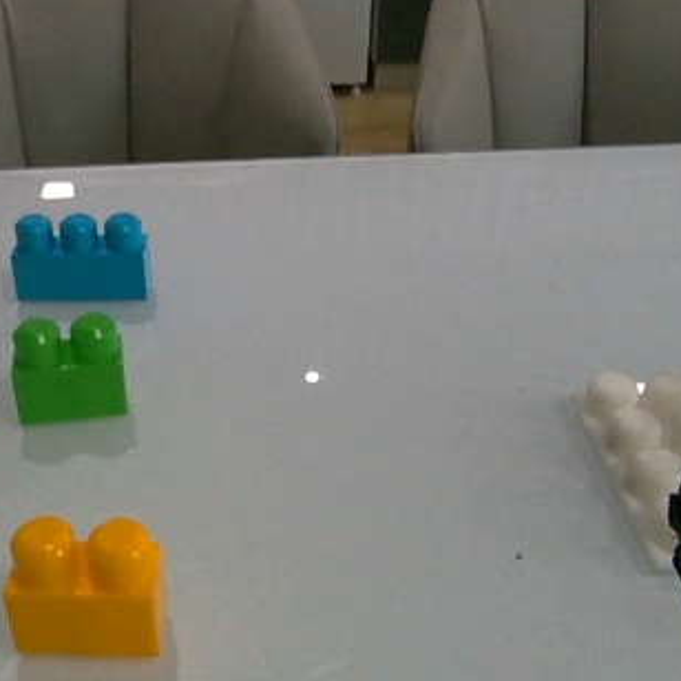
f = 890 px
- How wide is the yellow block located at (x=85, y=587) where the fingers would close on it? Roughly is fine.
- About 67 millimetres.
